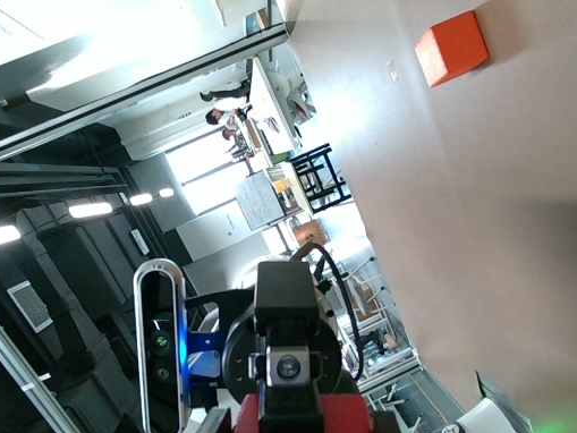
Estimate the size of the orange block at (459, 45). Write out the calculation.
Physical size ≈ 6.5 cm
Edge pixels: (419, 62), (482, 36)
Size in pixels = √((482 - 419)² + (62 - 36)²) = 68 px
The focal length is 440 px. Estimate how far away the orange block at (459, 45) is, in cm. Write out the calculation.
Distance from the camera = focal length × physical size / size in pixels = 440 × 6.5 / 68 = 42.1 cm
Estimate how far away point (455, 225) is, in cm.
70.1
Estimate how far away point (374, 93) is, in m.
0.78
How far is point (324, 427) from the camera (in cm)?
14.9
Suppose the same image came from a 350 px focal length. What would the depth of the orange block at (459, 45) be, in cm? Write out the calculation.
Distance from the camera = focal length × physical size / size in pixels = 350 × 6.5 / 68 = 33.5 cm
